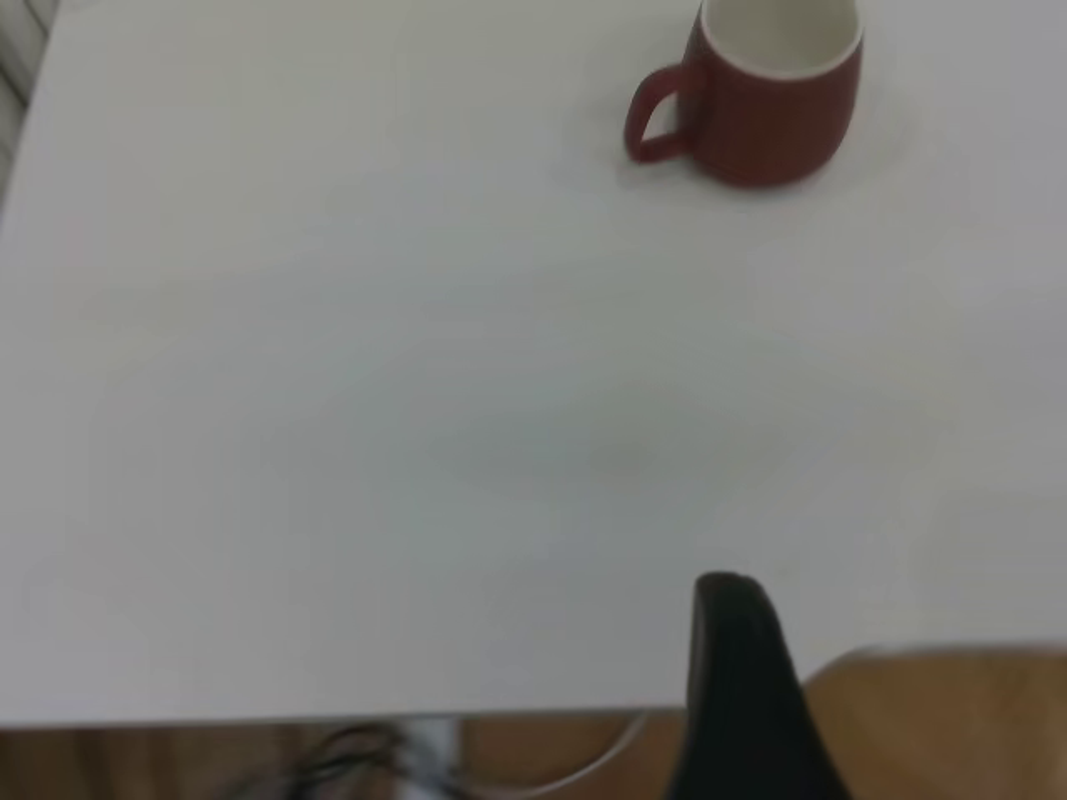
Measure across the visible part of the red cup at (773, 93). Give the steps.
Physical span ≈ 10.7 cm
Edge pixels: (636, 93), (856, 93)
Span in the image = 856 - 636 = 220 px
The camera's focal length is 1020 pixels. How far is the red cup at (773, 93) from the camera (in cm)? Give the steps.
Distance from the camera = focal length × physical span / span in the image = 1020 × 10.7 / 220 = 49.6 cm
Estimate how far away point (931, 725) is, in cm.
113.8
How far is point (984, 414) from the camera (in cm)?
48.4
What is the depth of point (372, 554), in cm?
47.2
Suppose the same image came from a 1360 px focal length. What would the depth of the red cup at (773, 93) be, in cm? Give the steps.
Distance from the camera = focal length × physical span / span in the image = 1360 × 10.7 / 220 = 66.1 cm
